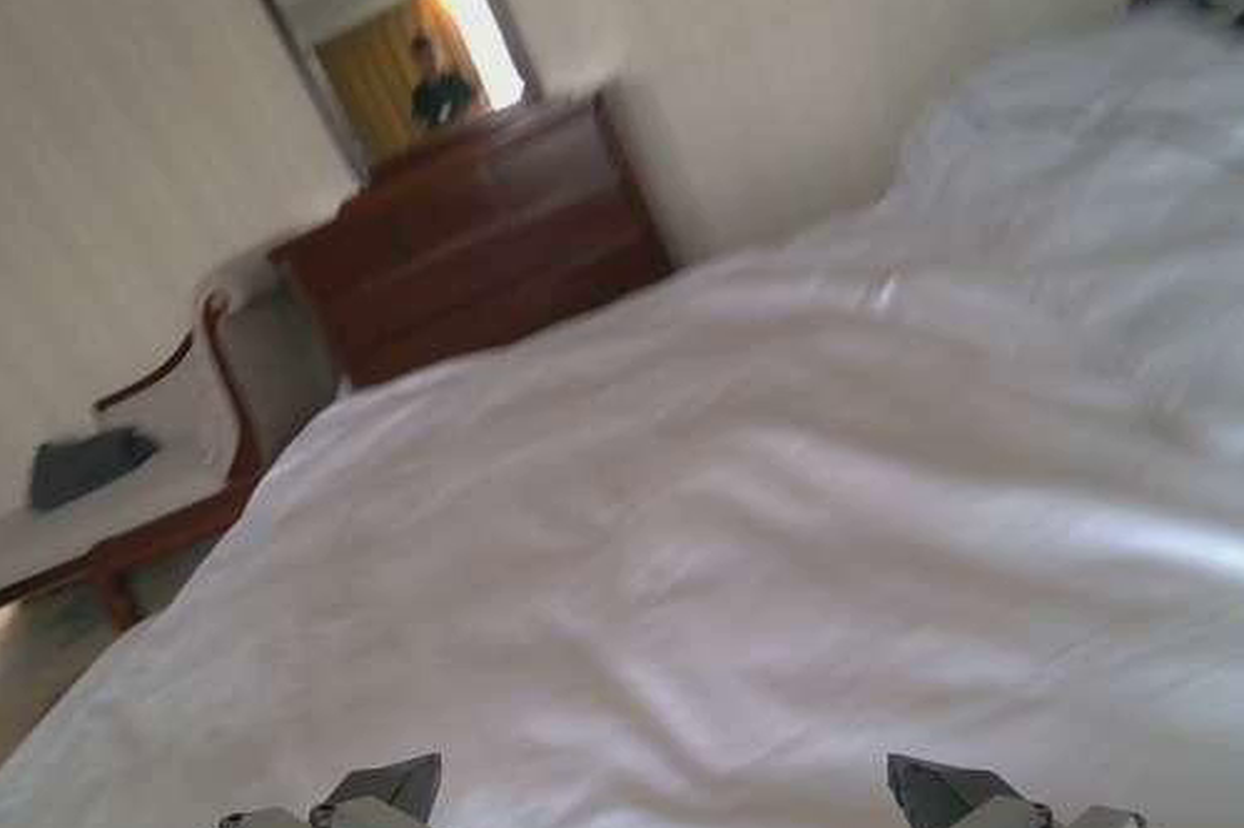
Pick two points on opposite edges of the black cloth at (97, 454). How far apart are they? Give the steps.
Real size ≈ 45.0 cm
Endpoints: (30, 484), (146, 434)
Apparent size = sqrt((146 - 30)^2 + (484 - 434)^2) = 126 px
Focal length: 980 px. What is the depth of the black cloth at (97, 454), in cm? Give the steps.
Distance from the camera = focal length * real size / apparent size = 980 * 45.0 / 126 = 350.0 cm
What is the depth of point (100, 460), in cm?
362.1
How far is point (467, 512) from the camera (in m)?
1.030
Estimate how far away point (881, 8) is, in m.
3.027
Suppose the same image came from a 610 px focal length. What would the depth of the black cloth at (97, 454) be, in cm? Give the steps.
Distance from the camera = focal length * real size / apparent size = 610 * 45.0 / 126 = 217.9 cm
